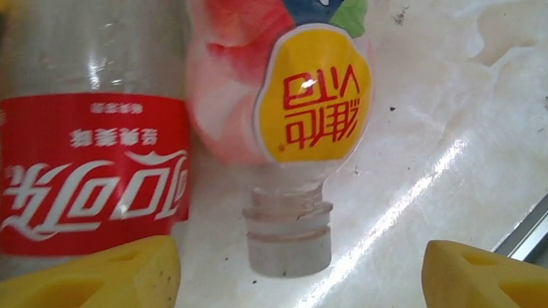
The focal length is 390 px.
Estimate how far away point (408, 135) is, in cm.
18.4
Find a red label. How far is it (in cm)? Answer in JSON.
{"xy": [96, 163], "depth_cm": 11.0}
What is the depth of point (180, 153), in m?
0.133
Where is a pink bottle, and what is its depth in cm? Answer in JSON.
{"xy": [281, 94], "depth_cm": 11.2}
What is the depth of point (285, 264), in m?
0.127
